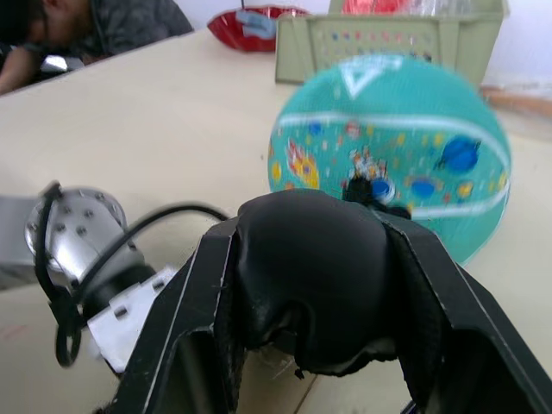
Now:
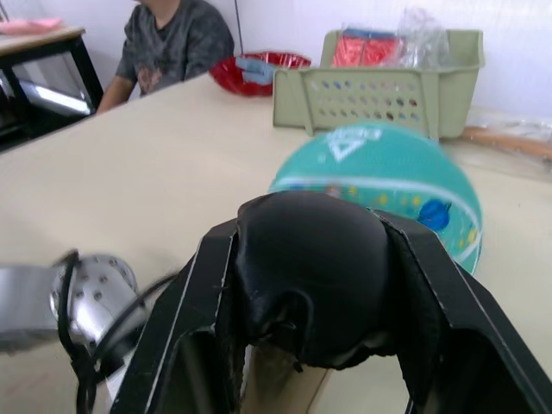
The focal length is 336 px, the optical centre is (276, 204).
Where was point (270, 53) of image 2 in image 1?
[272, 8]
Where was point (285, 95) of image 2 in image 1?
[289, 45]
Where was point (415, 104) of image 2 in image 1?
[429, 59]
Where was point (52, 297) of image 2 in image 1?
[28, 231]
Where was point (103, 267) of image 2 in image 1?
[89, 202]
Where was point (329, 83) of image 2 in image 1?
[337, 33]
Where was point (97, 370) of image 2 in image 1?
[79, 313]
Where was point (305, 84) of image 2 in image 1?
[312, 33]
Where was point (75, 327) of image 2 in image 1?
[55, 263]
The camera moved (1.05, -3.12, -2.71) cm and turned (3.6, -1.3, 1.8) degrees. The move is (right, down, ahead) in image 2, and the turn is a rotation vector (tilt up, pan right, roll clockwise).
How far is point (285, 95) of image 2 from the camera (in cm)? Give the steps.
Match in image 1: (289, 45)
Lens distortion: small
With the camera's turn undone = (289, 45) rotated by (-3.6, 1.3, -1.8) degrees = (292, 70)
Disparity in y = 70 - 95 = -25 px
Pixels from centre = 70 - 204 = -134 px
Depth = (focal length * move down - pixels from centre * move ahead) / disparity = (336 * (-3.12) - (-134) * (-2.71)) / (-25) = (-1048.32 - 363.14) / (-25) = -1411.46 / (-25) = 56.5 cm
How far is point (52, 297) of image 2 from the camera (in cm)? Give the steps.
Match in image 1: (28, 231)
Lens distortion: small
With the camera's turn undone = (28, 231) rotated by (-3.6, 1.3, -1.8) degrees = (39, 259)
Disparity in y = 259 - 297 = -38 px
Pixels from centre = 259 - 204 = 55 px
Depth = (focal length * move down - pixels from centre * move ahead) / disparity = (336 * (-3.12) - 55 * (-2.71)) / (-38) = (-1048.32 - (-149.05)) / (-38) = -899.27 / (-38) = 23.7 cm
